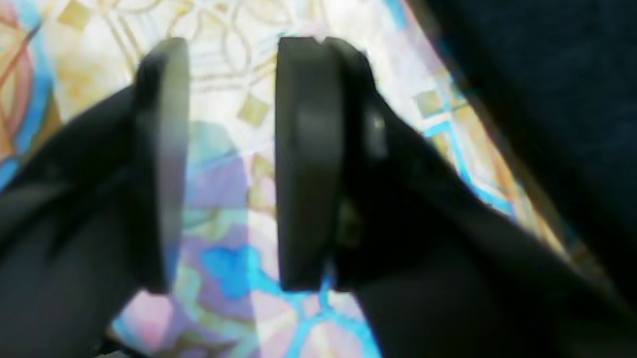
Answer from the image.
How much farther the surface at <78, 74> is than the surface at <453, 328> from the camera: 7 cm.
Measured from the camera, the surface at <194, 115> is 15 cm away.
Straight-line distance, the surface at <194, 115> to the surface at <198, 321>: 5 cm.
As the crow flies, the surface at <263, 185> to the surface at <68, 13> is 7 cm.
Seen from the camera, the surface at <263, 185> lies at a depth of 15 cm.
